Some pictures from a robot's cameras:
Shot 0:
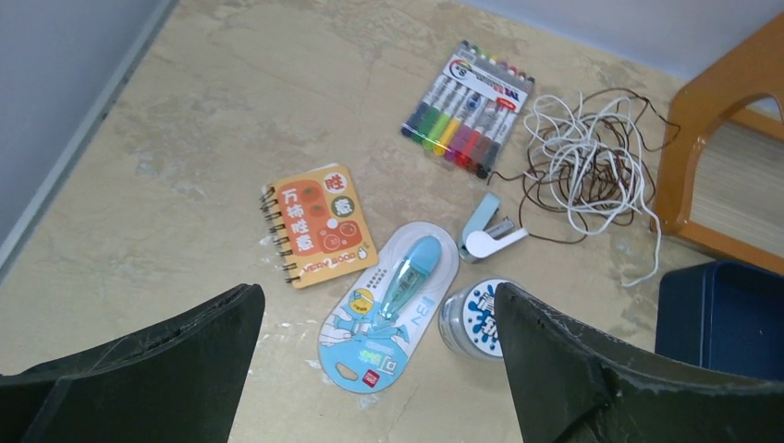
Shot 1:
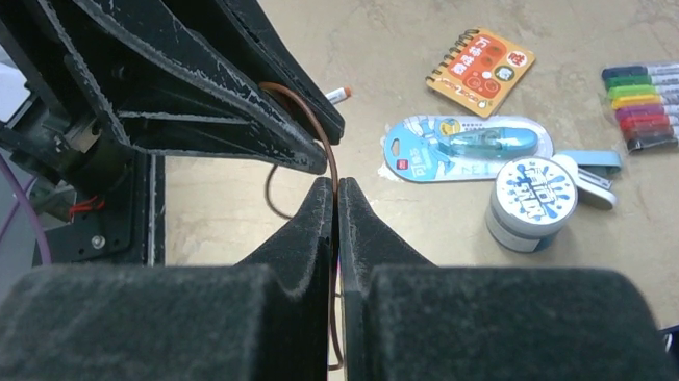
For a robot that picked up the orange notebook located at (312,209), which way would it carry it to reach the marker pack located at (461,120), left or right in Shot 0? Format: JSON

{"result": "right"}

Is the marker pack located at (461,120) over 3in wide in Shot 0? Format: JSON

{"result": true}

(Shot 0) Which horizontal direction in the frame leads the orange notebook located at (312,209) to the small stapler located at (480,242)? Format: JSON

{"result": "right"}

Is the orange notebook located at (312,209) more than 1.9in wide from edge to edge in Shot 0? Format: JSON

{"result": true}

